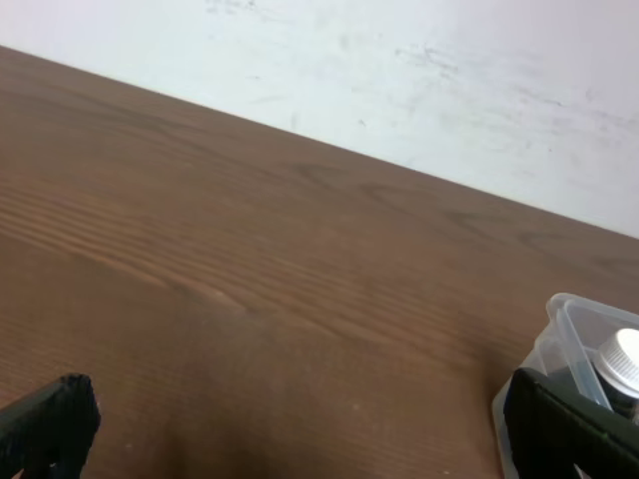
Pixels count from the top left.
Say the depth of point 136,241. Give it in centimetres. 35.0 centimetres
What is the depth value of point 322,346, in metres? 0.320 metres
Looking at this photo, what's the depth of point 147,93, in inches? 22.9 inches
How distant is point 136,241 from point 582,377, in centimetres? 31.8 centimetres
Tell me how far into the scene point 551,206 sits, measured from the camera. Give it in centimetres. 63.3 centimetres
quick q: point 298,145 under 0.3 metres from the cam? no
